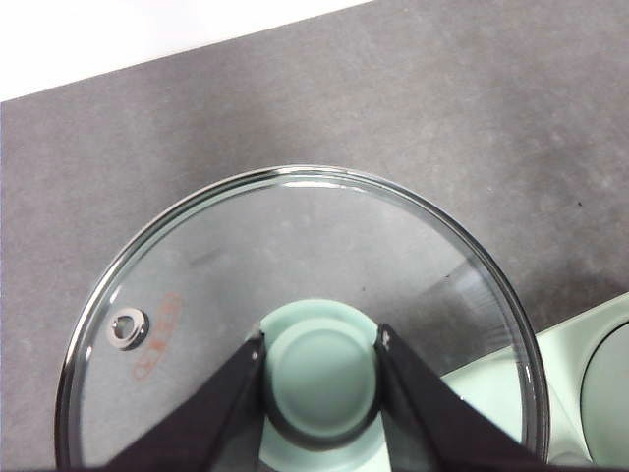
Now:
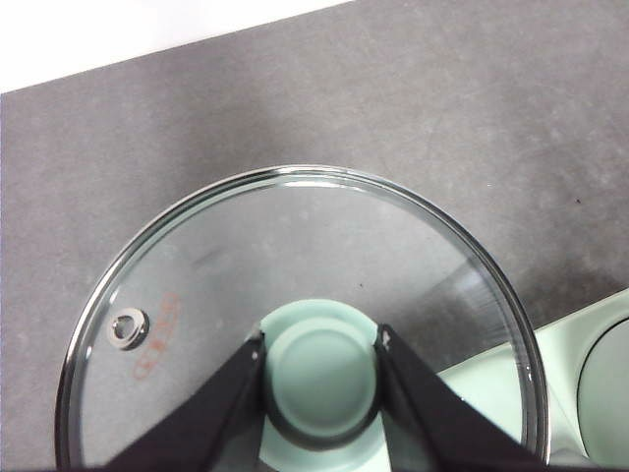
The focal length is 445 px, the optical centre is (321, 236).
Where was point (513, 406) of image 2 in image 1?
[513, 407]
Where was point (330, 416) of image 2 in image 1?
moved
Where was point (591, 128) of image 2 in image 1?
[591, 131]
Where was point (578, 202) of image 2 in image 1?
[579, 204]
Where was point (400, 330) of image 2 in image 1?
[401, 332]
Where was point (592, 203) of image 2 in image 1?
[593, 205]
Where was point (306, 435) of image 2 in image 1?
moved
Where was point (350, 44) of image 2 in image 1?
[350, 50]
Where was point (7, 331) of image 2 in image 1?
[10, 338]
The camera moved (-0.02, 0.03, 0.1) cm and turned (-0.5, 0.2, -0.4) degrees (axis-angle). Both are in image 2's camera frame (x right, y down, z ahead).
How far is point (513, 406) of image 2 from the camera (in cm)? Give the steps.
Same point in image 1: (513, 407)
Lens distortion: small
Corrected for the turn = (513, 407) rotated by (0.5, -0.2, 0.4) degrees = (509, 404)
Parallax in x = 509 − 513 = -4 px, too small to triangulate
Depth by eye ≈ 23.1 cm
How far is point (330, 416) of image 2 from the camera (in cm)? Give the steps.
Same point in image 1: it moved, so can't triangulate
Depth by eye ≈ 10.0 cm
